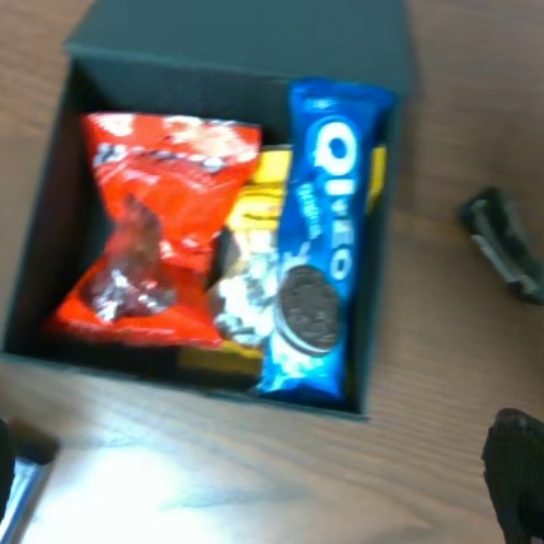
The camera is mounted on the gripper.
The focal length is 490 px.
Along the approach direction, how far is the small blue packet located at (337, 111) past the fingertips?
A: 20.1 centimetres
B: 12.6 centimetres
A
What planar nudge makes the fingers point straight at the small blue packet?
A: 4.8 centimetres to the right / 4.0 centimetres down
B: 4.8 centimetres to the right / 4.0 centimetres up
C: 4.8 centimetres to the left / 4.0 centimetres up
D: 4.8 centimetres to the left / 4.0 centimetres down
B
